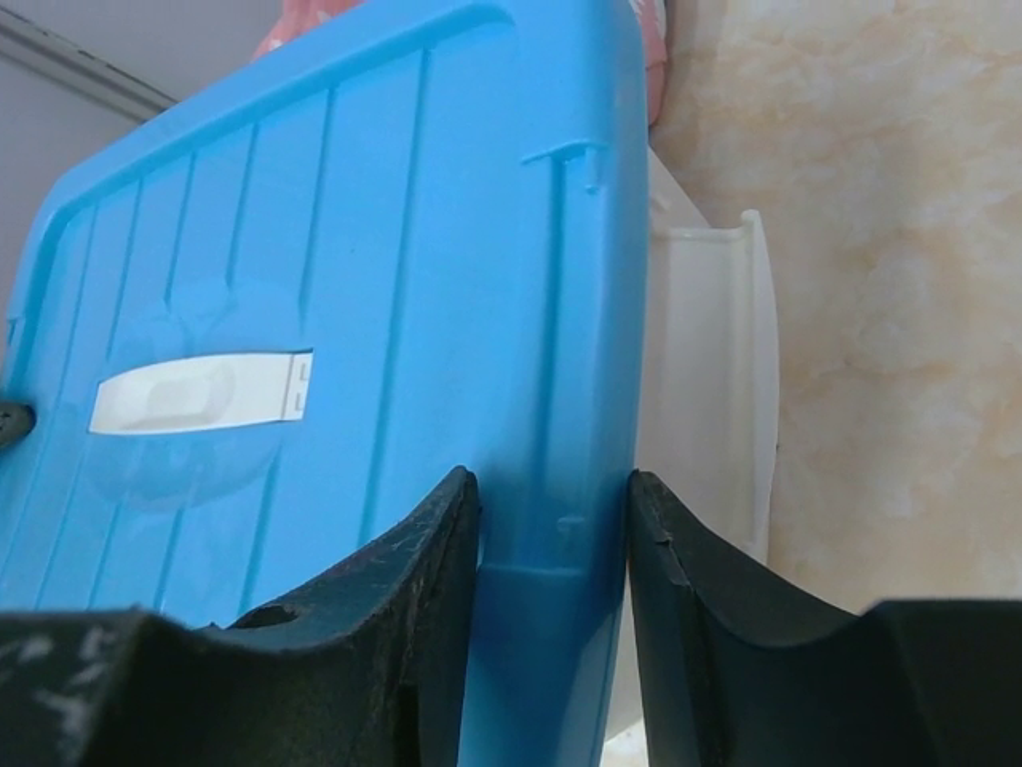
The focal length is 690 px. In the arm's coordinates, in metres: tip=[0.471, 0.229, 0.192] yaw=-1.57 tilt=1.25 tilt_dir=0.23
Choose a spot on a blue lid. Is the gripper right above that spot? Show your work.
Blue lid: at (372, 211)
Where the gripper would land: (560, 483)
Offset right in the picture ≈ -0.056 m
Offset up in the picture ≈ 0.079 m
Picture right, in the arm's axes = (cos(yaw), sin(yaw)) = (cos(-1.57), sin(-1.57)) = (0.001, -1.000)
Picture up, in the arm's axes = (-sin(yaw), cos(yaw)) = (1.000, 0.001)
Move = offset right × picture right + offset up × picture up = -0.056 × (0.001, -1.000) + 0.079 × (1.000, 0.001) = (0.079, 0.056) m
Goal = tip + move = (0.471, 0.229) + (0.079, 0.056) = (0.550, 0.285) m
Length of the move = √(0.079² + 0.056²) = 0.097 m
Lined up (within 0.02 m)? 0.097 ≥ 0.02, so no
